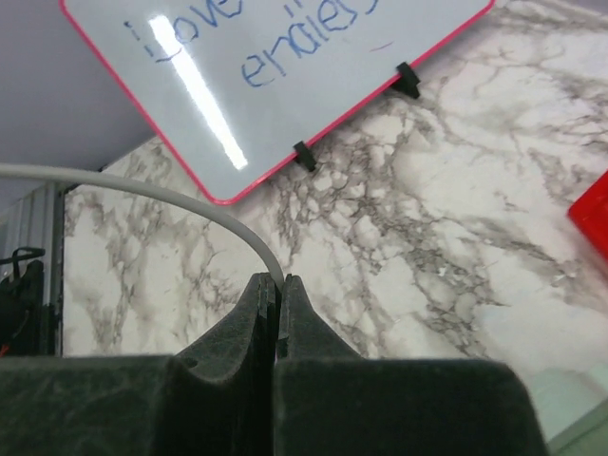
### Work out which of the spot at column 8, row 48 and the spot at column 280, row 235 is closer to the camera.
the spot at column 280, row 235

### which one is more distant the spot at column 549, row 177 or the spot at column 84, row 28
the spot at column 84, row 28

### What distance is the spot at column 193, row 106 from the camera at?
46.2 cm

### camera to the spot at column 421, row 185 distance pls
41.7 cm

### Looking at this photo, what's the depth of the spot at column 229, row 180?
47.1 cm

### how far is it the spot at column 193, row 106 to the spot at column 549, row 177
36.8 cm

